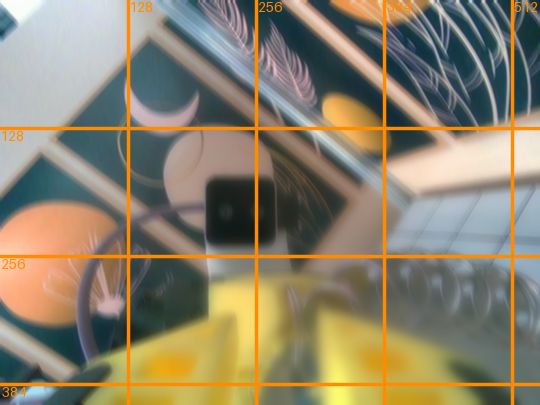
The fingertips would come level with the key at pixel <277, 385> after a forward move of 0.007 metres.
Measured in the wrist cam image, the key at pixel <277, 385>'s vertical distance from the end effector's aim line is 0.035 metres down.
